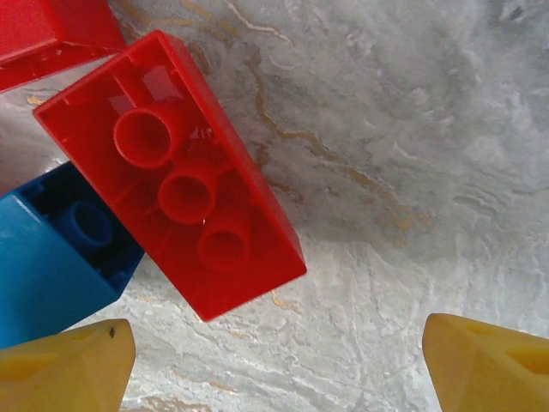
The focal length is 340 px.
**Would the left-right distance between the long red brick located at (x=171, y=172) and the blue neighbour start shrinking if the long red brick located at (x=171, y=172) rolled toward the left of the picture?**
Yes

**If columns are counted from the image's left edge, is the long red brick located at (x=171, y=172)'s column number minus the blue neighbour's negative or positive?**
Positive

**If you crop this photo from the bottom edge upward, is the blue neighbour the last of the two to be cut away, compared with the long red brick located at (x=171, y=172)?**
No

